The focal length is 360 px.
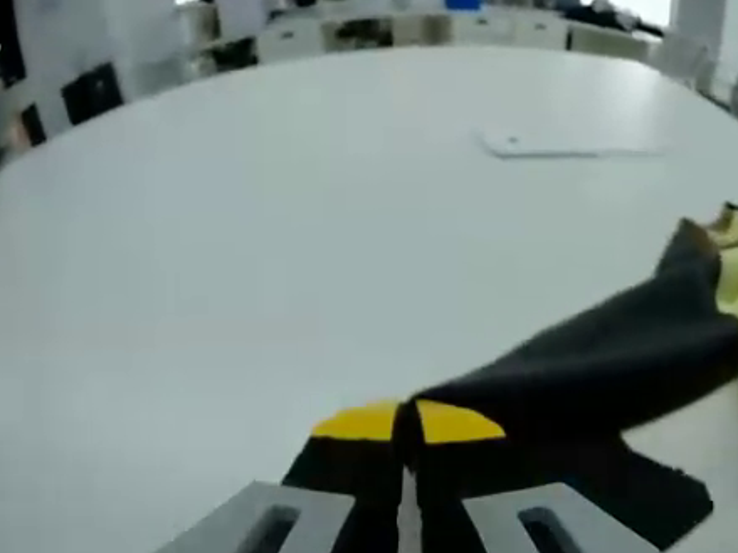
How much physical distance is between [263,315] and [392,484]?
154 millimetres

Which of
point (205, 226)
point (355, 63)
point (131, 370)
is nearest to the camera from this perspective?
point (131, 370)

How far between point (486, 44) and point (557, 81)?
5.440 feet

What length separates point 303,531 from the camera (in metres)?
0.053

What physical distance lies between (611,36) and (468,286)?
119.86 inches

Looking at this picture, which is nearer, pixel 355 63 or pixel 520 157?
pixel 520 157

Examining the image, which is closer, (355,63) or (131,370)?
(131,370)

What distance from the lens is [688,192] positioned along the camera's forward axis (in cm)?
24.8

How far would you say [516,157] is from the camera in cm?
30.9

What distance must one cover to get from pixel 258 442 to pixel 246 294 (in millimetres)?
99

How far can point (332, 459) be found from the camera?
0.081 meters

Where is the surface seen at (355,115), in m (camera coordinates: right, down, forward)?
(-0.020, -0.200, 0.415)

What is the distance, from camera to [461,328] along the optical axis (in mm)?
186

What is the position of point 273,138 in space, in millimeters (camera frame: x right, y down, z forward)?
(-117, -161, 392)

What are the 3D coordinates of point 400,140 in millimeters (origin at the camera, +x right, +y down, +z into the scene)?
(32, -141, 351)

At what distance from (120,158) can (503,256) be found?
22.40 inches

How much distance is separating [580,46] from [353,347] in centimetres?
343.7

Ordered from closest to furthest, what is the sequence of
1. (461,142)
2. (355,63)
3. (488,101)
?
(461,142) < (488,101) < (355,63)

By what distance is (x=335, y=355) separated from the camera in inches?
7.24

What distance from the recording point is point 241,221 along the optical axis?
0.279 m

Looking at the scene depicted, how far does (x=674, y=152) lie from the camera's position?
1.010 feet

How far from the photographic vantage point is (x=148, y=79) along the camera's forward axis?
1.812 metres

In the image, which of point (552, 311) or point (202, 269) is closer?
point (552, 311)
